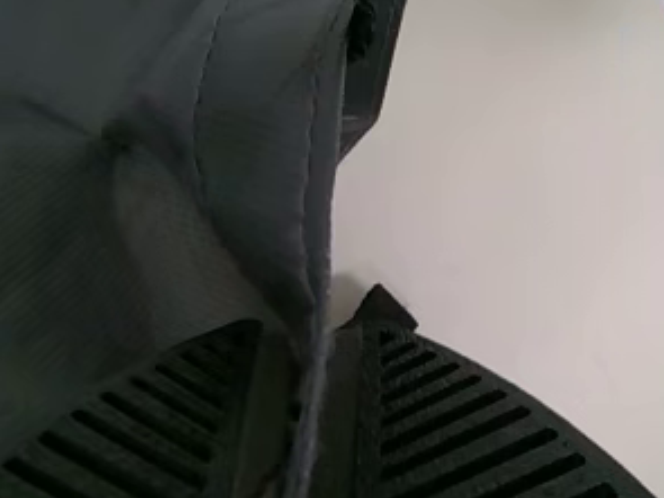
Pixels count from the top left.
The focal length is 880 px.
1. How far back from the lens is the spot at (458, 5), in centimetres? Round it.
Around 44 cm
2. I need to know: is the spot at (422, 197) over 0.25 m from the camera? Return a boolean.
True
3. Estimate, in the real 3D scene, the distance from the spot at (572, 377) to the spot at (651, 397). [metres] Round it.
Around 0.05 m
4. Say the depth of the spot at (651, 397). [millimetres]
Around 423 mm
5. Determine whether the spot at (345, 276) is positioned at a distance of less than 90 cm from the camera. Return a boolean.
True
